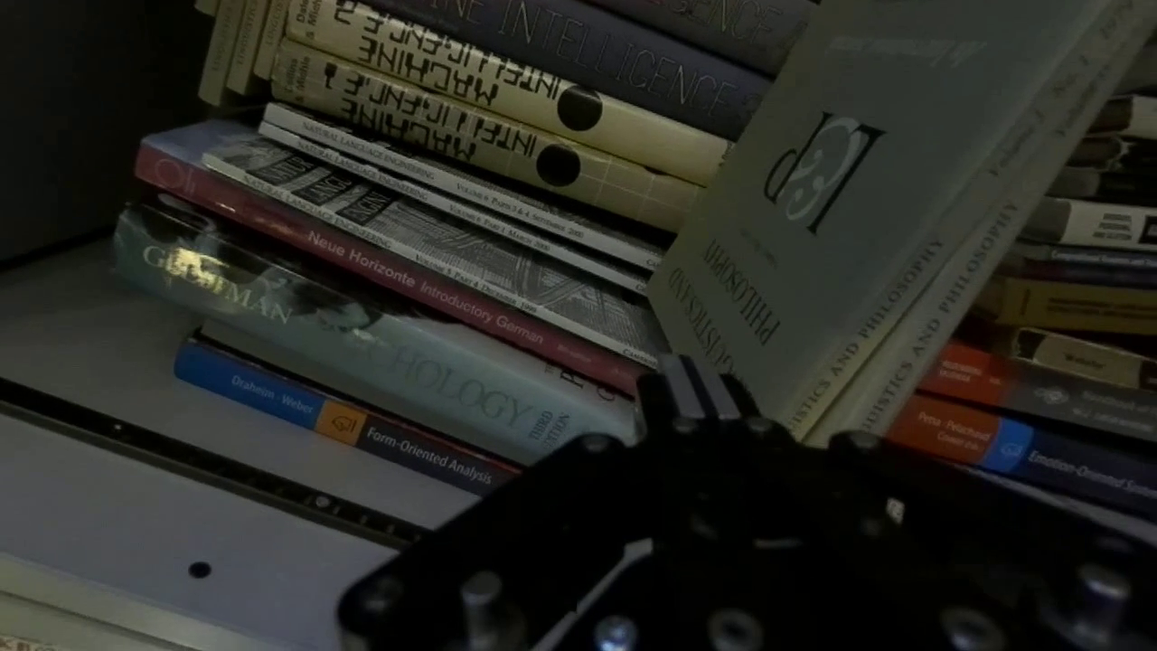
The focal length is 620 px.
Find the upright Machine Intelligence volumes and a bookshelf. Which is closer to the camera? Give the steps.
Upright Machine Intelligence volumes: pixel (507, 135), depth ≈ 32.6 cm
Bookshelf: pixel (90, 505), depth ≈ 25.3 cm
Compare the depths: 25.3 < 32.6
Closer to the camera: bookshelf
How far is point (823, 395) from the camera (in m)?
0.178
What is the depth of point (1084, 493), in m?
0.415
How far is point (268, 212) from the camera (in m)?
0.290
